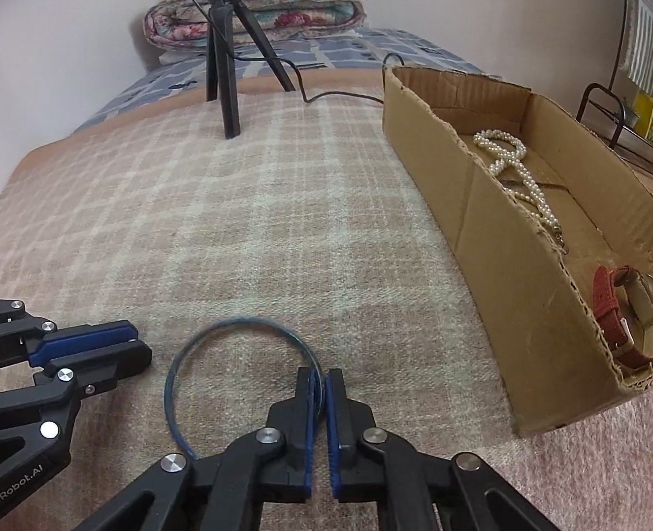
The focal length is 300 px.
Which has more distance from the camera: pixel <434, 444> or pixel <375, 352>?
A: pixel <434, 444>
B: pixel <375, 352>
B
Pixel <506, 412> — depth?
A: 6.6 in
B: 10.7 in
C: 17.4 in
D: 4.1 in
D
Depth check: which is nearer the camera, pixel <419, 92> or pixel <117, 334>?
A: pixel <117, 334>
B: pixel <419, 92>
A
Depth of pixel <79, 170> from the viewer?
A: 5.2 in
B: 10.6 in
B
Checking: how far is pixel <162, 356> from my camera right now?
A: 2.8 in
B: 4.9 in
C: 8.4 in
B
